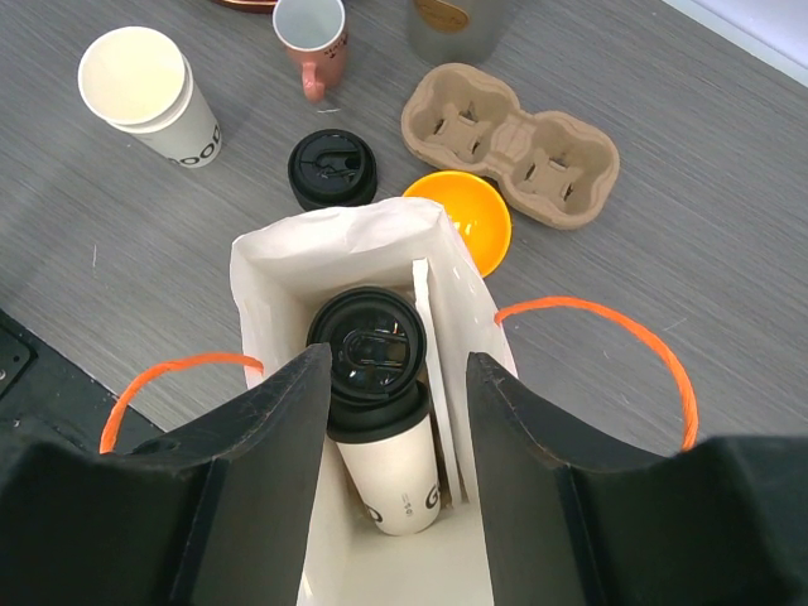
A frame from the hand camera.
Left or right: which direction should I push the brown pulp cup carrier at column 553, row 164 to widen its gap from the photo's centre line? right
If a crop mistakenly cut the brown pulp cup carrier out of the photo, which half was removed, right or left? right
